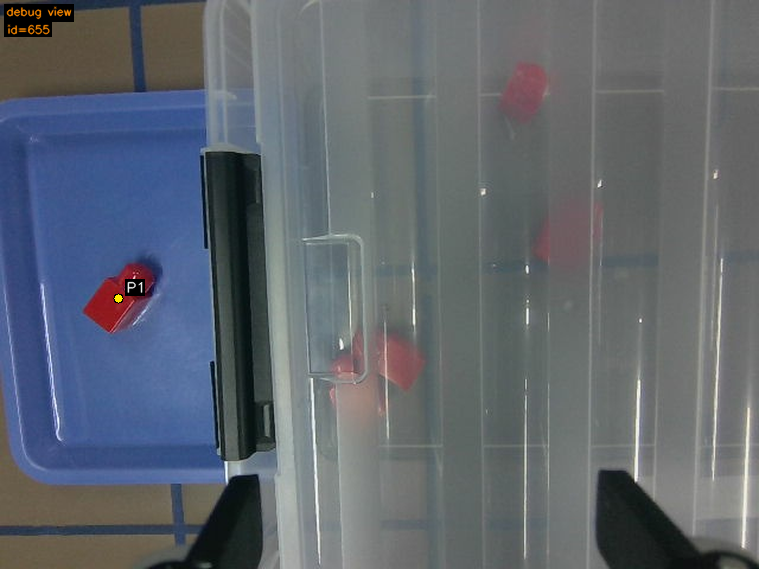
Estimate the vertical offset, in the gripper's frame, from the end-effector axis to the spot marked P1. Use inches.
up 0.6 in
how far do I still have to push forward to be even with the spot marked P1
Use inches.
11.8 in
